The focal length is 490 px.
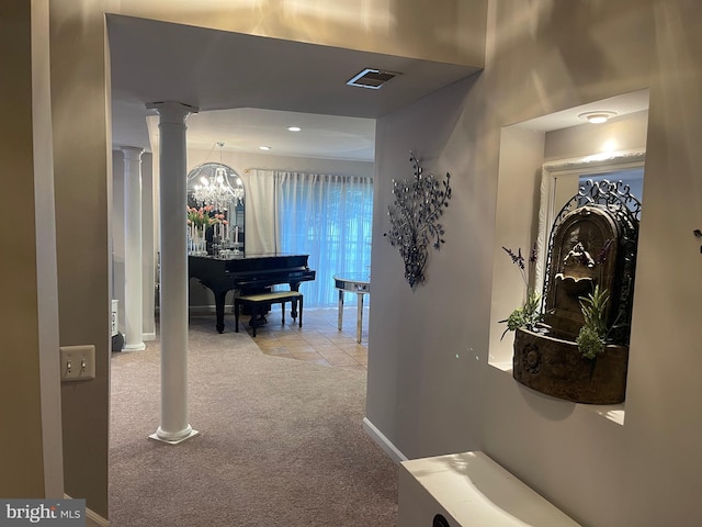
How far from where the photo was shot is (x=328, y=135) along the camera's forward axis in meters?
5.60

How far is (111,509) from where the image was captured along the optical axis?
8.17 ft

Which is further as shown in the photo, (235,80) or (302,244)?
(302,244)

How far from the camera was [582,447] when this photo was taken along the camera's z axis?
5.34 ft

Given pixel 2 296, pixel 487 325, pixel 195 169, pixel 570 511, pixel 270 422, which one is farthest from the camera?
pixel 195 169

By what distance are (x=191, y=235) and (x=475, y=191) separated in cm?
534

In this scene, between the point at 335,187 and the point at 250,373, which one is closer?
the point at 250,373

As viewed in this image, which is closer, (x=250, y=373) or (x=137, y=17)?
(x=137, y=17)

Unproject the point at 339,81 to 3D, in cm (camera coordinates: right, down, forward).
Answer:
(-5, -87, 236)

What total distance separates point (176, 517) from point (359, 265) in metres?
5.79

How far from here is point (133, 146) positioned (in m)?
5.08

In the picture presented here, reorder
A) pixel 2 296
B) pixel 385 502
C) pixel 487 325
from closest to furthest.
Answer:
1. pixel 2 296
2. pixel 487 325
3. pixel 385 502

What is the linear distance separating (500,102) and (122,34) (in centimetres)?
151

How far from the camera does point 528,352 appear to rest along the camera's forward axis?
1.83 meters

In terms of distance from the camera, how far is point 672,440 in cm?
132

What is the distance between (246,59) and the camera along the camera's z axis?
2082mm

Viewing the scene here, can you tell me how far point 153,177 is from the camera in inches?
227

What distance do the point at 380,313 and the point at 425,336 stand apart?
621mm

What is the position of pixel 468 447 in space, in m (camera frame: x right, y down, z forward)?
(0.55, 0.85, 2.29)

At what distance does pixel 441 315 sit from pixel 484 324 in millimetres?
375

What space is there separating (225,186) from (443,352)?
5019 millimetres

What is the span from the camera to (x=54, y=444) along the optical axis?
3.29 ft

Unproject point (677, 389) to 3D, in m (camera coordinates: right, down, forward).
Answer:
(0.87, 0.34, 1.32)
